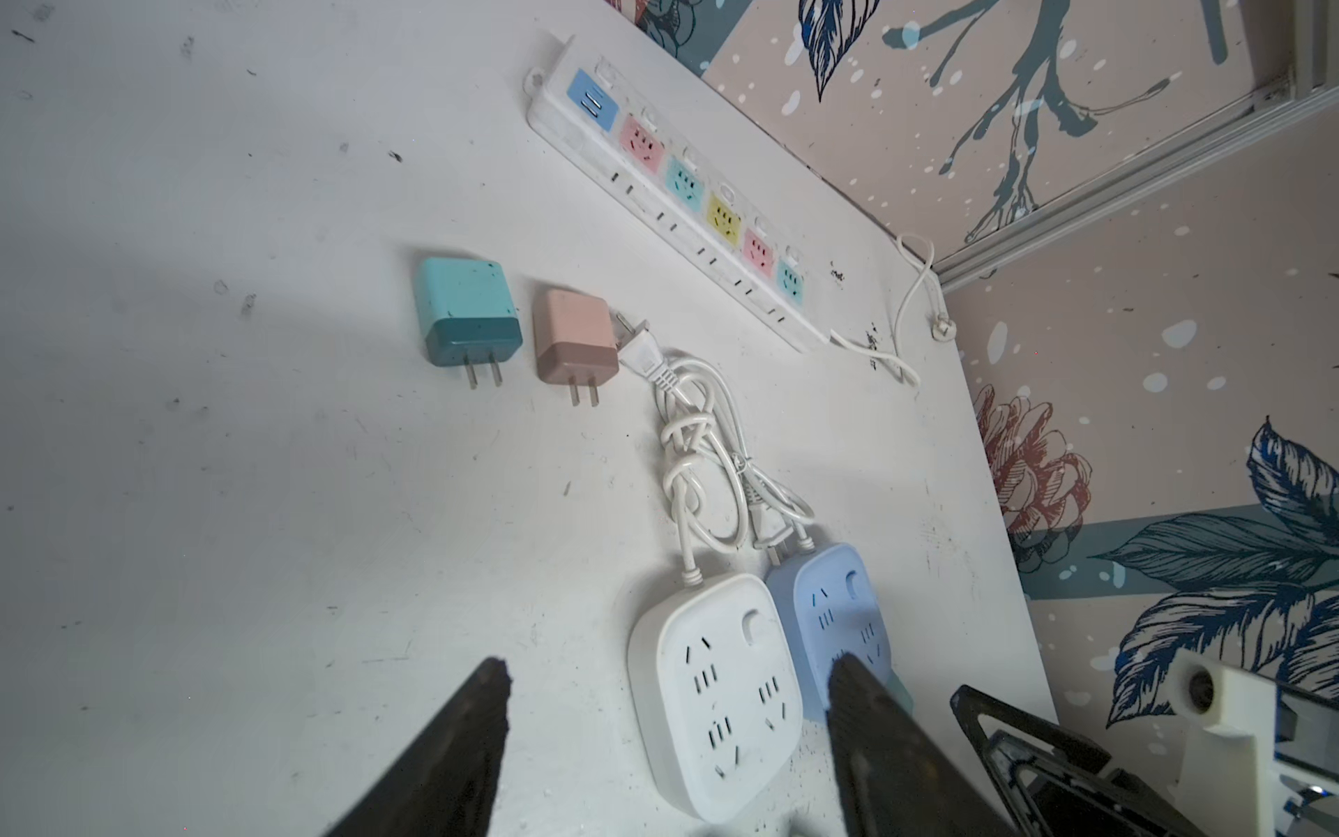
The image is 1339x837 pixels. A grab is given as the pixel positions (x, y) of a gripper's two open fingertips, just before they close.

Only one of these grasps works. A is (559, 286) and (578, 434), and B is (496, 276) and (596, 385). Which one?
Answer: A

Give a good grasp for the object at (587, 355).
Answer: [[534, 293], [609, 409]]

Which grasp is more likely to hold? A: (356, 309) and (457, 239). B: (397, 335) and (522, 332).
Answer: B

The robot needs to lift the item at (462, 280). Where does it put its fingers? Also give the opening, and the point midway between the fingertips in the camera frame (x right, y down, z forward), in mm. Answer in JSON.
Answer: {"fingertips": [[410, 245], [478, 416]], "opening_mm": 89, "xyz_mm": [-112, -37, 237]}

